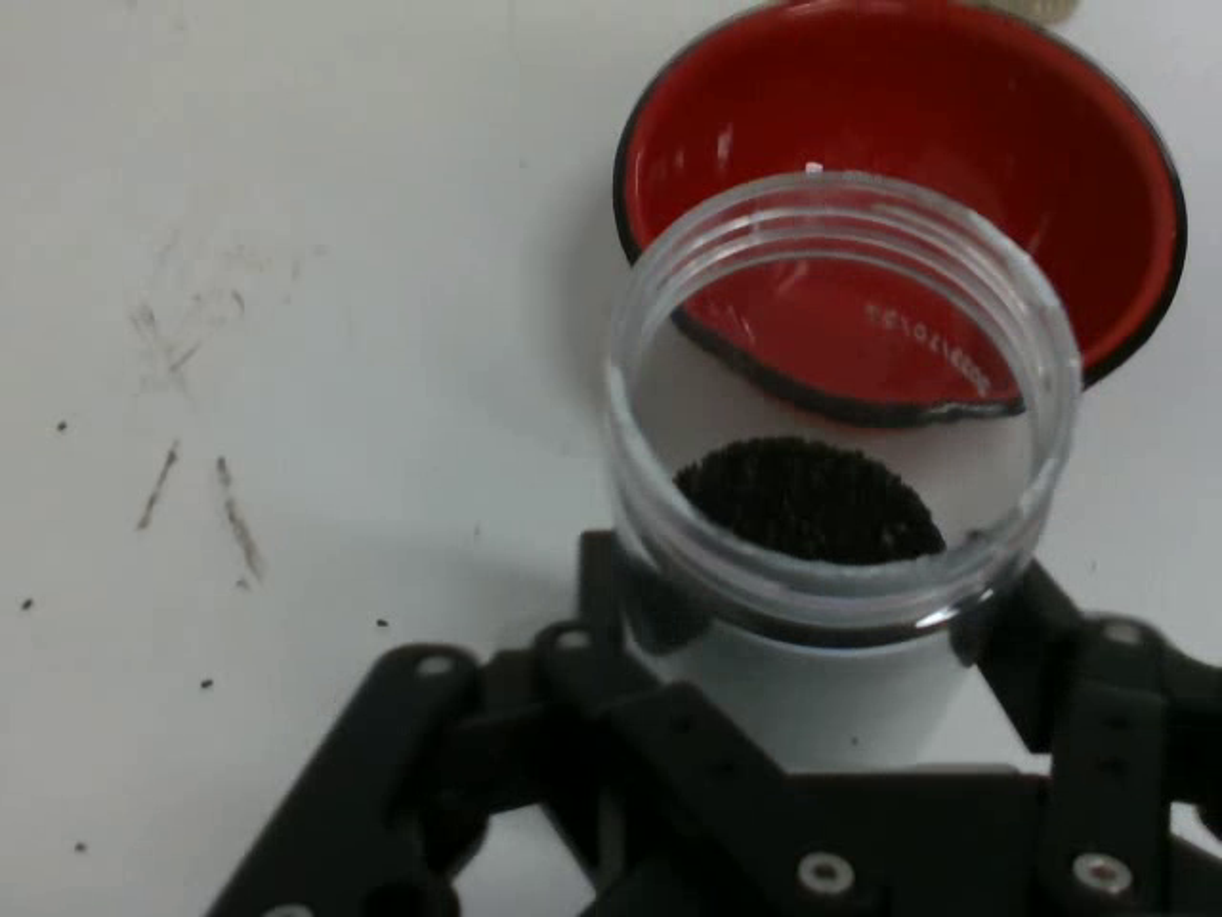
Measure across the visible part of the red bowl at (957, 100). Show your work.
True span ~ 15.0 cm
Edges: (646, 91), (1184, 235)
Apparent span = sqrt((1184 - 646)**2 + (235 - 91)**2) = 557 px
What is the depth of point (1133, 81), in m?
0.41
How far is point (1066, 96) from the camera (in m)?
0.34
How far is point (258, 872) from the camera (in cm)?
10.2
